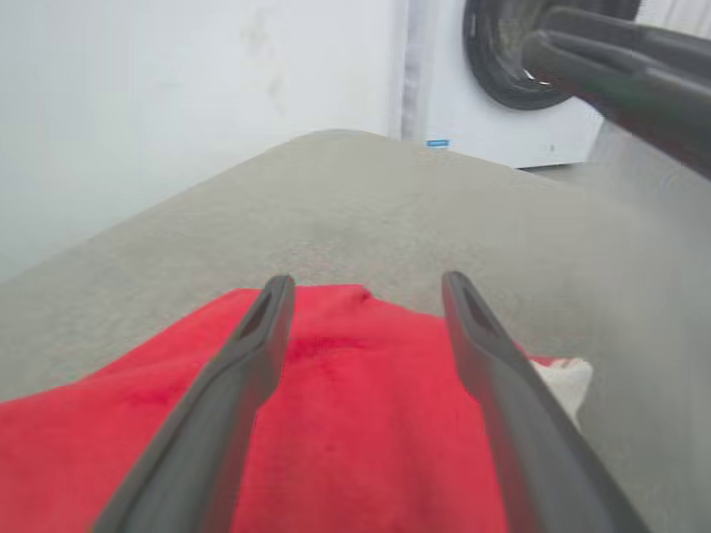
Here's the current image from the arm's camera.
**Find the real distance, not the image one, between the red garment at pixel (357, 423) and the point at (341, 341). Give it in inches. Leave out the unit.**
2.0

